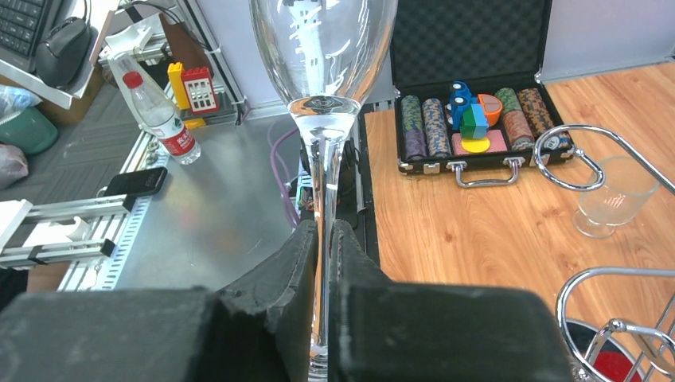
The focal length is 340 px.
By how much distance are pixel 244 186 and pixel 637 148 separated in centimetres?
72.9

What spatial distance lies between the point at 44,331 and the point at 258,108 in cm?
88.5

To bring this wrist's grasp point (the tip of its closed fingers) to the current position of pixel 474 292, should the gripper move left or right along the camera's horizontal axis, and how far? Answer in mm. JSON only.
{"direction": "right", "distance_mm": 20}

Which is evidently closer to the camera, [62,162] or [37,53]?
[37,53]

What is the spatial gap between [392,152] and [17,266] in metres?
0.803

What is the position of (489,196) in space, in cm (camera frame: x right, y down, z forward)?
(26.9, 1.2, 58.9)

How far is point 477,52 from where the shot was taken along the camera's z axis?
69.3cm

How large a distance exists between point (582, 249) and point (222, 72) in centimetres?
78.3

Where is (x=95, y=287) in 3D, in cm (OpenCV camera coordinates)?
(-44.5, 18.4, 63.0)

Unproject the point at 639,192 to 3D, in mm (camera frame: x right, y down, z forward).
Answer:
(384, 5, 425)

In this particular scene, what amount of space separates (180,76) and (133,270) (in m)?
0.441

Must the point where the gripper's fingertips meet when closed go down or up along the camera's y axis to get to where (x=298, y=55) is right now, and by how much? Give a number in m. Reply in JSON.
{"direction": "up", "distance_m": 0.063}

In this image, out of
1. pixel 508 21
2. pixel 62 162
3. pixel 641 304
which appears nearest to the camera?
pixel 641 304

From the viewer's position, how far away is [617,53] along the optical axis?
2.482 feet

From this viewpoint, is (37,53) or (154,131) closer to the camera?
(37,53)

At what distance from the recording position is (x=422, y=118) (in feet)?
2.265

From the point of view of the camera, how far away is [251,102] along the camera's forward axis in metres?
0.874

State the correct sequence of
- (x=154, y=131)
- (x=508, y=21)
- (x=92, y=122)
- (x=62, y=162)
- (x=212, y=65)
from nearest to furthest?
(x=508, y=21) < (x=154, y=131) < (x=212, y=65) < (x=62, y=162) < (x=92, y=122)

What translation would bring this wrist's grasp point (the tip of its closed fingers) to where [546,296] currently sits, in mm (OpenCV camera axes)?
(301, 131, 321)

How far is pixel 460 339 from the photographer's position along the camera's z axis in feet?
0.101

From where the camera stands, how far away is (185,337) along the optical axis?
0.032 meters

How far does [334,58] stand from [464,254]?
48.8cm

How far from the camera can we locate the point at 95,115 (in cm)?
271.8

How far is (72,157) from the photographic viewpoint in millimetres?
2399

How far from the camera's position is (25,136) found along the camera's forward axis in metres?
2.386

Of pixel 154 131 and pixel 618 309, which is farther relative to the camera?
pixel 154 131

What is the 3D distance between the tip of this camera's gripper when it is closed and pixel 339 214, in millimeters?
473
